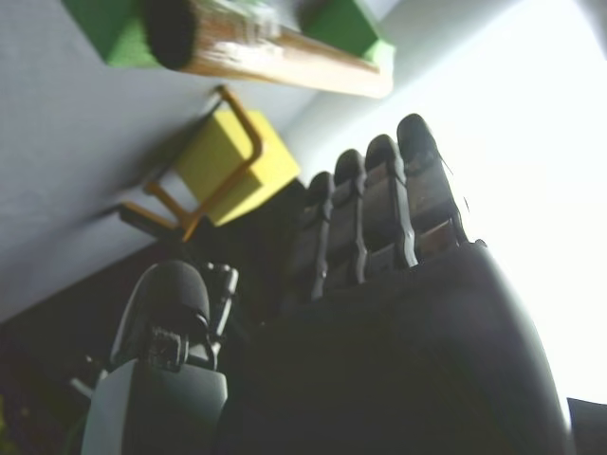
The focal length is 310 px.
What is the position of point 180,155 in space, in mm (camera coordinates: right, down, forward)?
(-209, -126, 455)

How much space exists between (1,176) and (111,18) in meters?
0.229

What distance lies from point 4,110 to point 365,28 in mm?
322

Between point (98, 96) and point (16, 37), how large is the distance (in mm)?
84

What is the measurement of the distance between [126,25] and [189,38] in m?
0.030

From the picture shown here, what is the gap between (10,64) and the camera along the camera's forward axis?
6.82 inches

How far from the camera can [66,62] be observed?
197 millimetres

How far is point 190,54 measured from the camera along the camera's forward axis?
0.118 m

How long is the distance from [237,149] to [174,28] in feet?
1.007

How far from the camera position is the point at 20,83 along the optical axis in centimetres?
18.9

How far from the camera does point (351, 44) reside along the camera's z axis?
0.345 metres

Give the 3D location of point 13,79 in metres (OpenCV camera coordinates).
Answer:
(-0.189, -0.099, 0.183)

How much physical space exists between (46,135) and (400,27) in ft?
1.681

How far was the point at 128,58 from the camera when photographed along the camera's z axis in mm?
135

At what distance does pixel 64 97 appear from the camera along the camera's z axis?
0.728ft

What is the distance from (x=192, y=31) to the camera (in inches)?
4.48

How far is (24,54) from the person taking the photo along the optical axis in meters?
0.173

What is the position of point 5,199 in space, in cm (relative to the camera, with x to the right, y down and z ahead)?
(-29.8, -4.0, 28.4)
